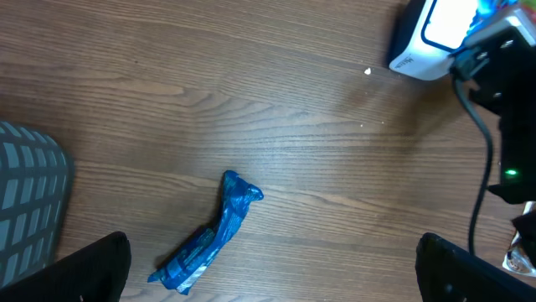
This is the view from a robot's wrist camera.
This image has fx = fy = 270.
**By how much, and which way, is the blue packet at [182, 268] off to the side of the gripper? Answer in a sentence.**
The arm's lateral step to align the jaws with the blue packet at [182, 268] is 11.0 centimetres to the left.

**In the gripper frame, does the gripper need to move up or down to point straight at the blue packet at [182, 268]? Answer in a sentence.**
For pointing at the blue packet at [182, 268], the required vertical shift in the end effector's frame is down.

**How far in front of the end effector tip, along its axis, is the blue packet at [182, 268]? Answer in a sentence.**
Depth-wise, along the approach, the blue packet at [182, 268] lies in front of the fingers by 17.0 centimetres.

